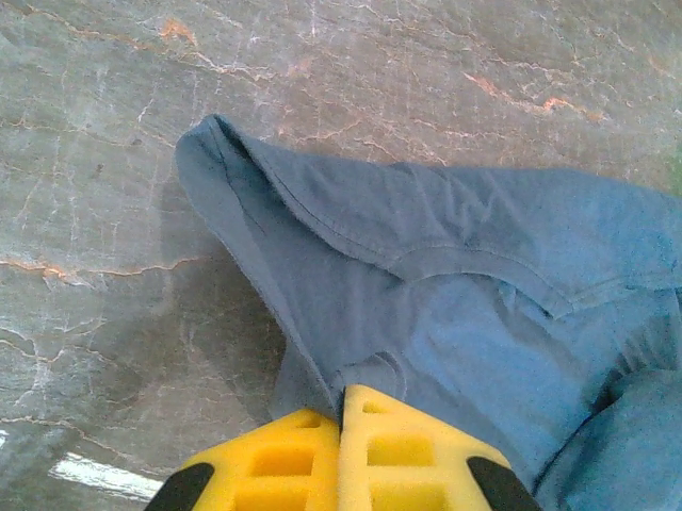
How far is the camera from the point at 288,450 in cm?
7.0

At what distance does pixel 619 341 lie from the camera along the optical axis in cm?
38.6

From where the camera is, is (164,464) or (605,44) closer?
(164,464)

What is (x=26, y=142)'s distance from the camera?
8.06 inches

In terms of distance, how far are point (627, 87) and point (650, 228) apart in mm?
150

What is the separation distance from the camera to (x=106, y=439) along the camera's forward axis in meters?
0.211

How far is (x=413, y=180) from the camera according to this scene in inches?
11.43

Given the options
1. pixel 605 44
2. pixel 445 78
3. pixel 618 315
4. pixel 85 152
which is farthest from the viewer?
pixel 605 44

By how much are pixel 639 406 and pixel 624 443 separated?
1.41 inches

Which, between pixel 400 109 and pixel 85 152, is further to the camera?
pixel 400 109

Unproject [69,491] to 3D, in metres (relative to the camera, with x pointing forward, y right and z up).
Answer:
(0.203, -0.130, -0.115)

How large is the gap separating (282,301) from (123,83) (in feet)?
0.488

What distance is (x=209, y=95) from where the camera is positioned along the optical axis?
0.245 metres

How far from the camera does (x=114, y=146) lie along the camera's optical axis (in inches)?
8.72

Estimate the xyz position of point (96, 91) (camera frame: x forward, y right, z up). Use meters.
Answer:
(0.219, -0.126, 0.088)

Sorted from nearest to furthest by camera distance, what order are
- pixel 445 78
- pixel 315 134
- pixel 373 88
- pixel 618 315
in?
pixel 315 134 → pixel 373 88 → pixel 445 78 → pixel 618 315

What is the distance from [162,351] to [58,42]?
0.556 feet

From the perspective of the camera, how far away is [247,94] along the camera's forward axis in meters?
0.255

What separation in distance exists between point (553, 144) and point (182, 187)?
0.321 m

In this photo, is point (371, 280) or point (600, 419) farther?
point (600, 419)

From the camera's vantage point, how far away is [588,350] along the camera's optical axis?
1.203ft

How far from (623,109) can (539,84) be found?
12.6 centimetres

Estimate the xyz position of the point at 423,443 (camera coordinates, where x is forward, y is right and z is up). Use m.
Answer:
(0.068, 0.014, -0.031)
